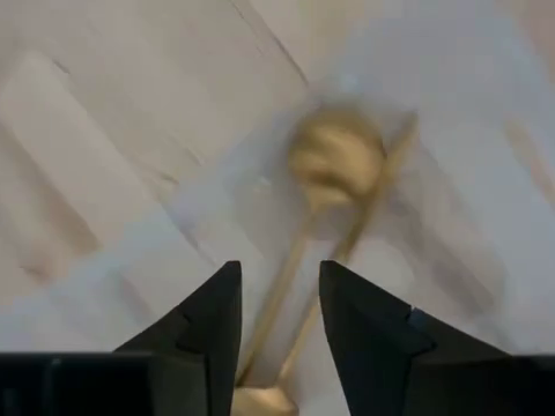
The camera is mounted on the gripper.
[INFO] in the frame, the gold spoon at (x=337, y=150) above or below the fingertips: above
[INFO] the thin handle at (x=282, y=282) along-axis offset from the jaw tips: 0.066m
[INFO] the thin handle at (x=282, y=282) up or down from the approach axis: down
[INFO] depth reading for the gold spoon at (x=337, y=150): 0.166m
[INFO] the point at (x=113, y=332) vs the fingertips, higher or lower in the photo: lower
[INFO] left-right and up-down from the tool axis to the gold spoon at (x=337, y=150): 0.027m right / 0.022m up
